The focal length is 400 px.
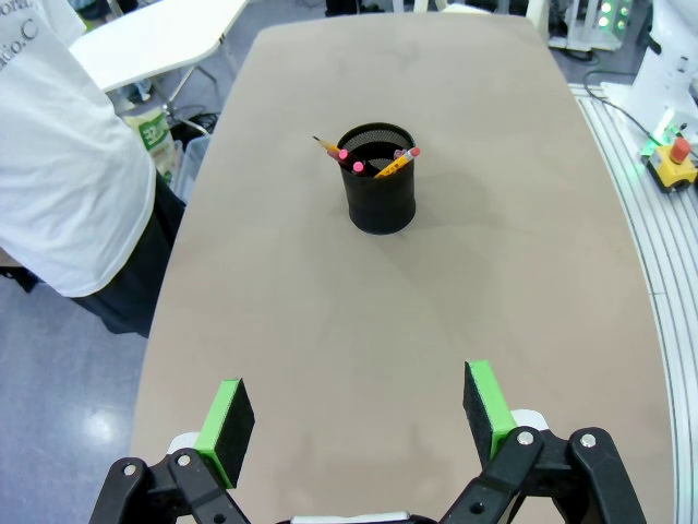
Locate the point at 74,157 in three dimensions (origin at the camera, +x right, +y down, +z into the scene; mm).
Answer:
(-403, -163, 458)

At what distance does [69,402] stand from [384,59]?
6.055ft

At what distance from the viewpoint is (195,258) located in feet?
1.593

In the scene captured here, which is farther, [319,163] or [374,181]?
[319,163]

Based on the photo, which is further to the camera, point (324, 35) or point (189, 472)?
point (324, 35)

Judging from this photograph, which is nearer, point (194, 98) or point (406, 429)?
point (406, 429)

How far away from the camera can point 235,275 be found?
1.525 ft

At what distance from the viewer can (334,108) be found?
0.586 meters

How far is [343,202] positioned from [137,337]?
4.689 feet

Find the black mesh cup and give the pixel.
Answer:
[378,183]

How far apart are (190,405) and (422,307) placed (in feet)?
0.908

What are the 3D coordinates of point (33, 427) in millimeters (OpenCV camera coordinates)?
(-1567, 767, 1369)

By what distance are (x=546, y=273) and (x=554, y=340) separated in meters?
0.079

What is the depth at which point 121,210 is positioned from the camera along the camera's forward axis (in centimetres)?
56.6

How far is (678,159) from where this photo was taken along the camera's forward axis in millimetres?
531

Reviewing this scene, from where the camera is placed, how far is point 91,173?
0.490 metres

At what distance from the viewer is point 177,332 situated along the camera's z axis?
43.9 centimetres

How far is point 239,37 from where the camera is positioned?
2626mm
